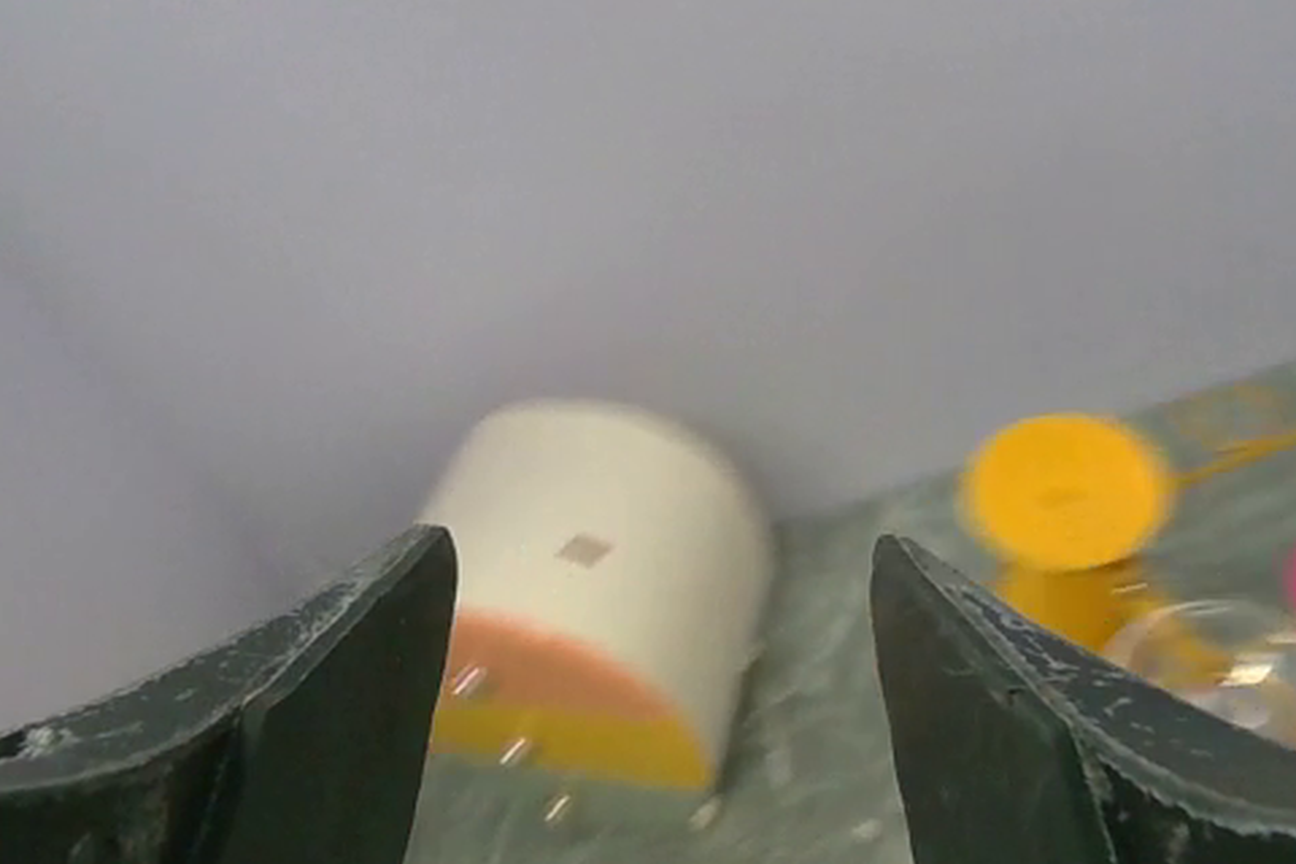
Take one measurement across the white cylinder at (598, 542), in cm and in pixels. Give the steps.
True size ~ 18.5 cm
Endpoints: (554, 705), (635, 411)
Size in the image = sqrt((635 - 554)**2 + (705 - 411)**2) = 305 px
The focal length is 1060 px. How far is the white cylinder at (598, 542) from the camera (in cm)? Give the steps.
Depth = focal length * true size / size in the image = 1060 * 18.5 / 305 = 64.3 cm
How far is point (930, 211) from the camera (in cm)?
70.3
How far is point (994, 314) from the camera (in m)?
0.771
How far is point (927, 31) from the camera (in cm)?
61.6
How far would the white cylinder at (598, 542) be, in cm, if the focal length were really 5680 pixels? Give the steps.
Depth = focal length * true size / size in the image = 5680 * 18.5 / 305 = 344.5 cm
